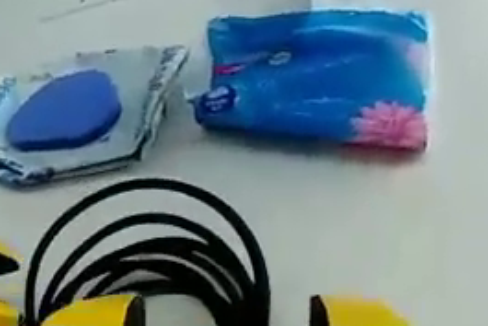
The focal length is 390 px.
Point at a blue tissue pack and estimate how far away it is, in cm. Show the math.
Location: (339, 76)
Edge pixels: (309, 136), (319, 11)
Apparent size = √((319 − 309)² + (136 − 11)²) = 125 px
Physical size ≈ 6.8 cm
Distance = focal length × physical size ÷ apparent size = 390 × 6.8 ÷ 125 = 21.2 cm
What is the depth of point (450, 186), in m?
0.167
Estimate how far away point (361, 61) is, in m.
0.194
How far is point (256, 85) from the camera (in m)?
0.217
